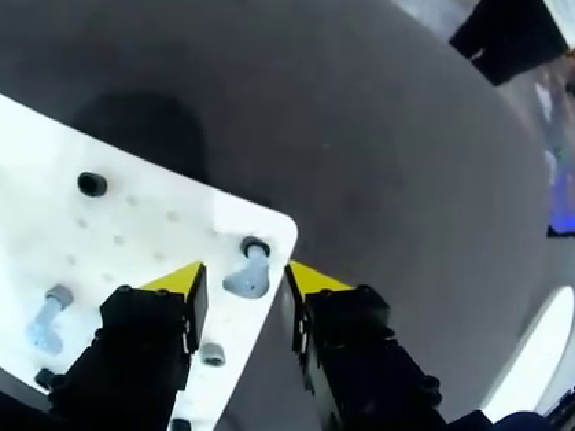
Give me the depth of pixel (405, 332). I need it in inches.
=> 7.1 inches
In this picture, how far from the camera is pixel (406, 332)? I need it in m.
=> 0.182 meters
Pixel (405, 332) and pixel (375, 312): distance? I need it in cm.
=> 12.6 centimeters
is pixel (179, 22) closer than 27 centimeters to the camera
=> yes
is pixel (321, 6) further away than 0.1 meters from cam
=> yes
